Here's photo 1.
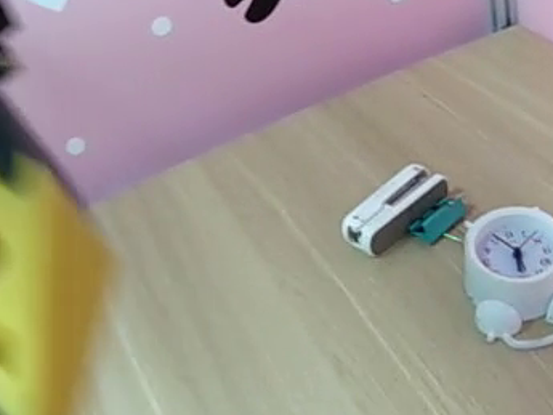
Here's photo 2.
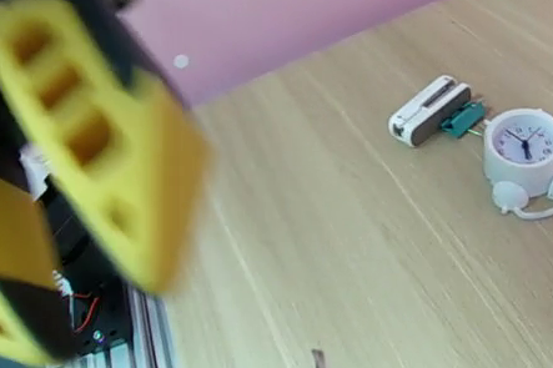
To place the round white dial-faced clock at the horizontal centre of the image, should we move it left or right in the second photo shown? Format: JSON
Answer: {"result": "left"}
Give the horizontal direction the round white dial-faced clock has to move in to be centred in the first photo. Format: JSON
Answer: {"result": "left"}
